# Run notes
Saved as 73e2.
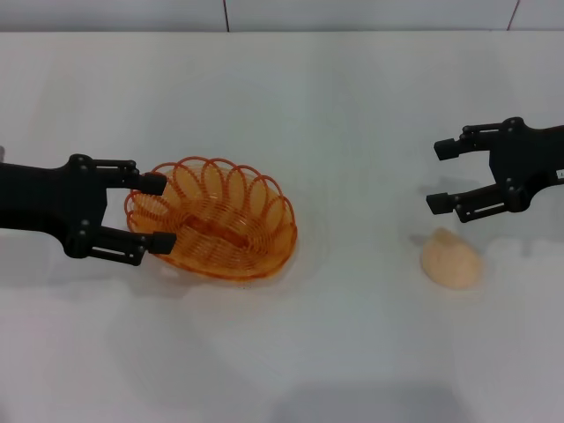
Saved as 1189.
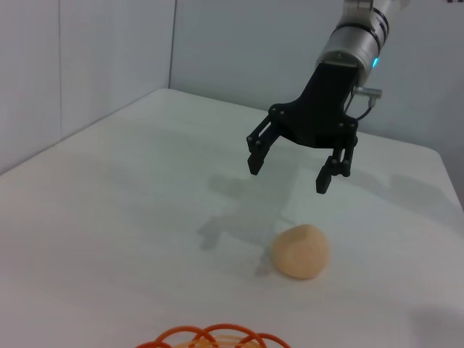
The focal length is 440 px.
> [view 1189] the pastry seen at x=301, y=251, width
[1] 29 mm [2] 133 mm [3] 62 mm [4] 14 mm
[3]
